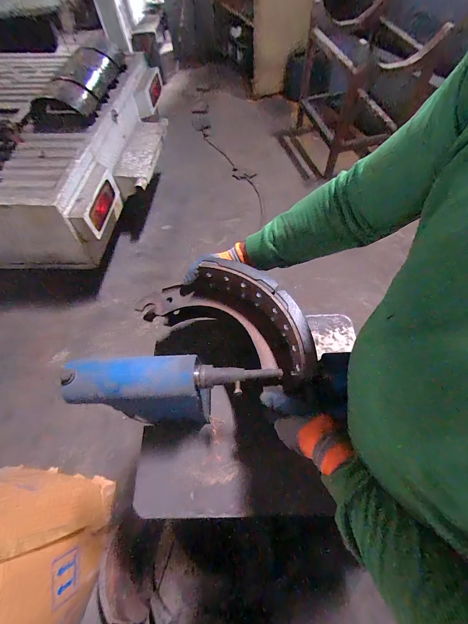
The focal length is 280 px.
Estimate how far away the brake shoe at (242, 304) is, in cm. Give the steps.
Edge pixels: (141, 301), (315, 374)
Physical size parallel to the image plane ≈ 34.9 cm
Size in pixels = √((315 - 141)² + (374 - 301)²) = 189 px
Depth = focal length · physical size / size in pixels = 280 · 34.9 / 189 = 51.7 cm
